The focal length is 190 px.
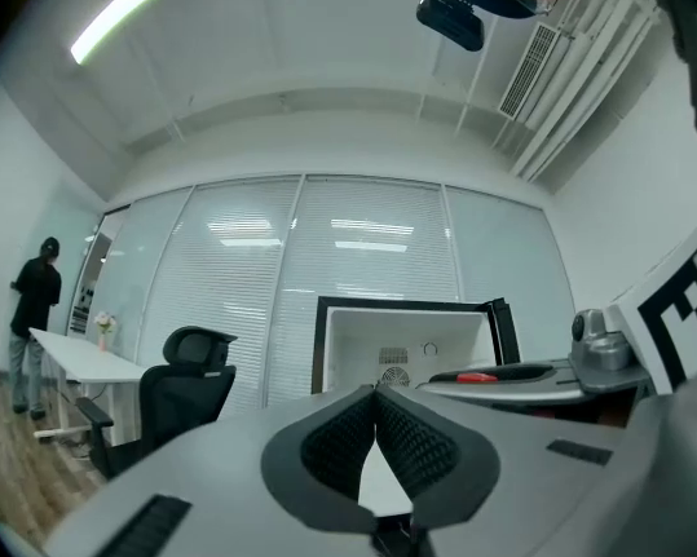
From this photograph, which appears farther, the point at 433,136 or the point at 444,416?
the point at 433,136

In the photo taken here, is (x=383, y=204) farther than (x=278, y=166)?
No

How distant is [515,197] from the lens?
4.230ft

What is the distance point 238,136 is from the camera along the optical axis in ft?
5.69

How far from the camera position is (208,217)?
1.36m

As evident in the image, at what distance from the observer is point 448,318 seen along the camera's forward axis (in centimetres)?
41.1

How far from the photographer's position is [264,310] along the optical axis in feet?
3.49

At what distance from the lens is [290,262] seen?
116.5 centimetres

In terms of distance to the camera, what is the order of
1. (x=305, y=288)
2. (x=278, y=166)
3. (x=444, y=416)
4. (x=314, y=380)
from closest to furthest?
(x=444, y=416) → (x=314, y=380) → (x=305, y=288) → (x=278, y=166)

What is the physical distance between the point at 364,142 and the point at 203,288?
169.8 centimetres

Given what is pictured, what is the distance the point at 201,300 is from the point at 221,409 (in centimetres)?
66.9

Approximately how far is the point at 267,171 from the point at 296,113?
1.03 metres

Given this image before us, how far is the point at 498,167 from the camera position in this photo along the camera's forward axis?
1.43 meters

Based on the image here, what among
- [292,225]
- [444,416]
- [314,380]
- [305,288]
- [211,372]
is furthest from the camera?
[292,225]

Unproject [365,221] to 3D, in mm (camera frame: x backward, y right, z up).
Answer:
(-1253, 106, 375)

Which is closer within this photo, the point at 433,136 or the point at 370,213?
the point at 370,213

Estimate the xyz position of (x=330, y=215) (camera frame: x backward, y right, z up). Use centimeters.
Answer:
(-128.3, -12.5, 42.4)

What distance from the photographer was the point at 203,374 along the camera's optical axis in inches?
24.41

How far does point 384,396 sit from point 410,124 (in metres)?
2.36

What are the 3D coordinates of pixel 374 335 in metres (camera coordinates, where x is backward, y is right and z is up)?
(-0.570, 0.077, -0.173)

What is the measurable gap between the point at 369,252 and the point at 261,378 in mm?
926

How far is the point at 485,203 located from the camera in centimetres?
128.6

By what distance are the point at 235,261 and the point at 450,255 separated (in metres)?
1.37
